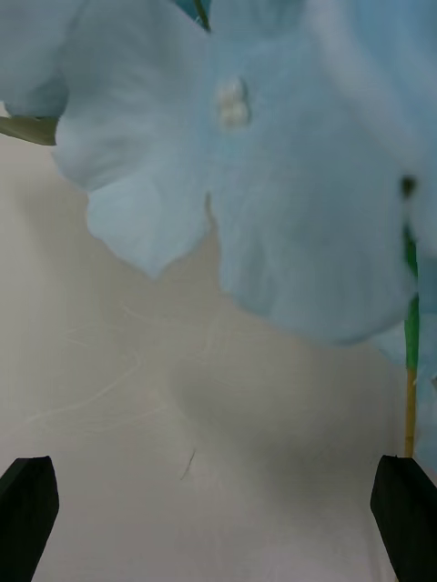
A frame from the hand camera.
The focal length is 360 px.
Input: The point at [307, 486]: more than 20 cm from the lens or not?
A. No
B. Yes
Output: A
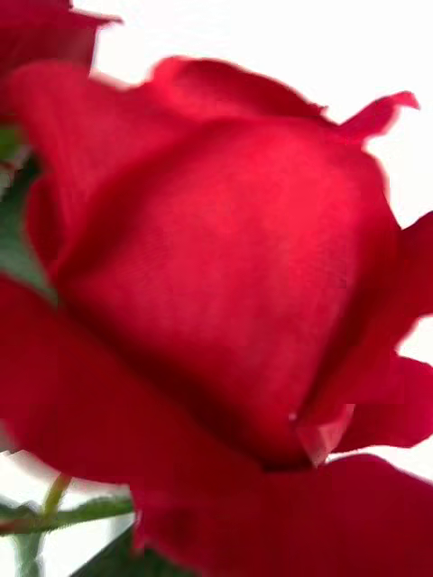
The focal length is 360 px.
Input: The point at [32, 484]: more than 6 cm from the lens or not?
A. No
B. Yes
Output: B
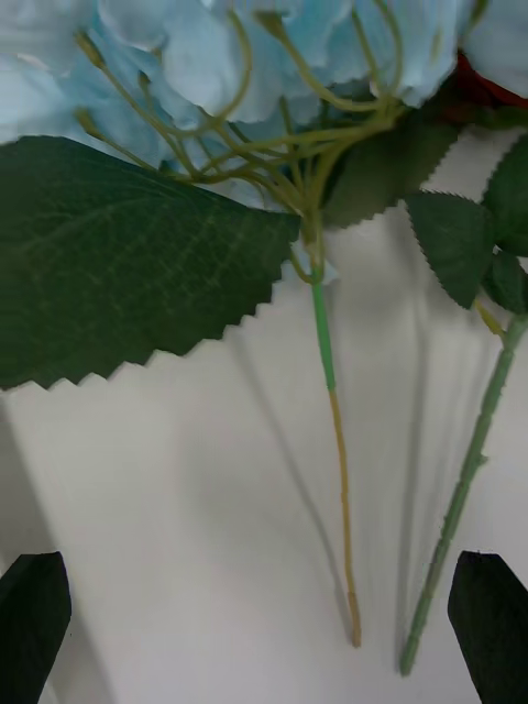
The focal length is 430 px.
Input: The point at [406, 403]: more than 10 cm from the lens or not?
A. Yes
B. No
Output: A
